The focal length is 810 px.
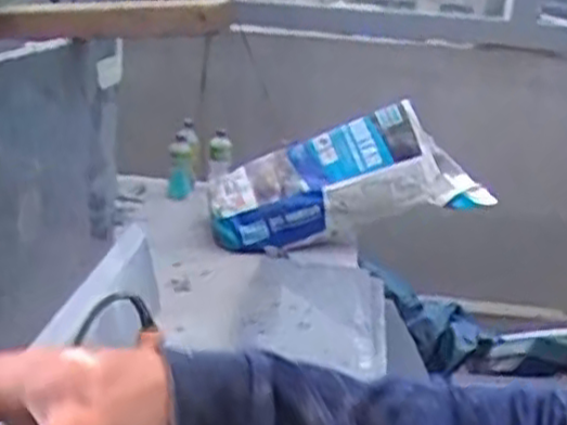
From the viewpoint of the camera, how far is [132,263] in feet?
3.962

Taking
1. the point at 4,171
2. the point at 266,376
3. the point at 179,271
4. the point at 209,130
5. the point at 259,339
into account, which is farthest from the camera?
the point at 209,130

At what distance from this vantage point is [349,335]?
4.156ft

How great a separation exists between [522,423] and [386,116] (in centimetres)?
118.6

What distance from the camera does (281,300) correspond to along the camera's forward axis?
1.330m

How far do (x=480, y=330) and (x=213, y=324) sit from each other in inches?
42.40

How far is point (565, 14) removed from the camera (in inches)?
90.96

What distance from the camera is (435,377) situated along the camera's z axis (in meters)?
2.081

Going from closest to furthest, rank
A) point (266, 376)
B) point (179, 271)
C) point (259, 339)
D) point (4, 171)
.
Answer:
point (266, 376), point (4, 171), point (259, 339), point (179, 271)

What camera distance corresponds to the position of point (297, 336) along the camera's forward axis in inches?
48.79

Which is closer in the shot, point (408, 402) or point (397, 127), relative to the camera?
point (408, 402)

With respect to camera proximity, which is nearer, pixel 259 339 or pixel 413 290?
pixel 259 339

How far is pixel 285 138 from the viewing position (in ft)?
6.882

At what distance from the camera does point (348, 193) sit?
5.066 feet

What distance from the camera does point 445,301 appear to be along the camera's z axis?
2.179 m

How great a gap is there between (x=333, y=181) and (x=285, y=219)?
0.121 metres

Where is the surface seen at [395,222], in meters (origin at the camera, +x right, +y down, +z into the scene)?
(0.223, 0.021, 1.630)

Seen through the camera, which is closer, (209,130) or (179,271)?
(179,271)

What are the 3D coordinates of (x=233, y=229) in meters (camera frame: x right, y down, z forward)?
(-0.096, 0.032, 1.553)

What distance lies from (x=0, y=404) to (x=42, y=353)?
3.6 centimetres

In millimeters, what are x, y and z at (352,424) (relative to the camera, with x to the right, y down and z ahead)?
(33, 102, 389)

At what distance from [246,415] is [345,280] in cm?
107.4

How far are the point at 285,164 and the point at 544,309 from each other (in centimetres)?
115.5
